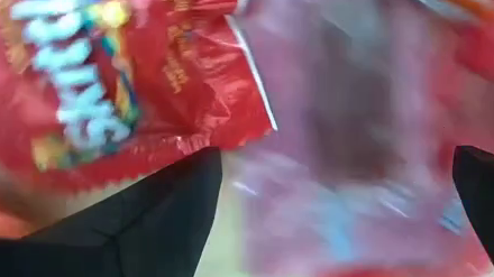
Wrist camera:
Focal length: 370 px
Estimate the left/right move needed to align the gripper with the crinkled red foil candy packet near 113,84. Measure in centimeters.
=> left 6.3 cm
